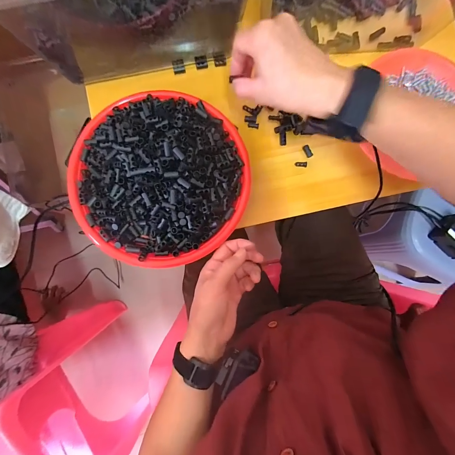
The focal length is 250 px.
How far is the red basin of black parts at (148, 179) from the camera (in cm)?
34.1
